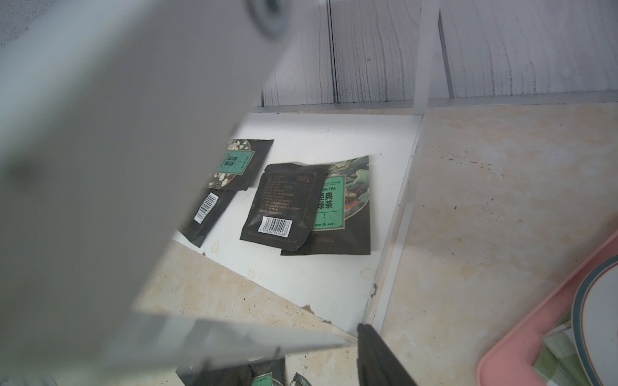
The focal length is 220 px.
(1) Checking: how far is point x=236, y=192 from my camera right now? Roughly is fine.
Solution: 0.25 meters
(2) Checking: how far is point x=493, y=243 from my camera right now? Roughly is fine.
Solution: 0.28 meters
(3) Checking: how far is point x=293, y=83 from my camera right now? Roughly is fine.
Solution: 0.53 meters
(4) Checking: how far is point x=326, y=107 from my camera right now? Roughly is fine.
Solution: 0.53 meters
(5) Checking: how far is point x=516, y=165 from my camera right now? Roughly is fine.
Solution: 0.32 meters
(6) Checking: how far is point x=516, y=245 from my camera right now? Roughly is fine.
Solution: 0.27 meters
